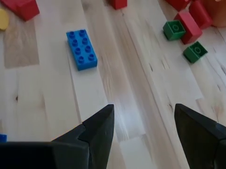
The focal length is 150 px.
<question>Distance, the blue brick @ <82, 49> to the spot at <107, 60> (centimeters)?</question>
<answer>They're about 4.5 centimeters apart.</answer>
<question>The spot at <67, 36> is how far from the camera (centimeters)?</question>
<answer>The depth is 25.4 centimeters.</answer>
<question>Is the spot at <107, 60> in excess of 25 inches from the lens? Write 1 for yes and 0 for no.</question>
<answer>0</answer>
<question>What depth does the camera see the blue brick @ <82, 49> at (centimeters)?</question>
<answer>About 24.8 centimeters from the camera.</answer>
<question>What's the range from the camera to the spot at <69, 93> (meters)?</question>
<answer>The camera is 0.237 meters from the spot at <69, 93>.</answer>
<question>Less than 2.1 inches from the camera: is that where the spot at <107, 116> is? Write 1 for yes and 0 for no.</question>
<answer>0</answer>
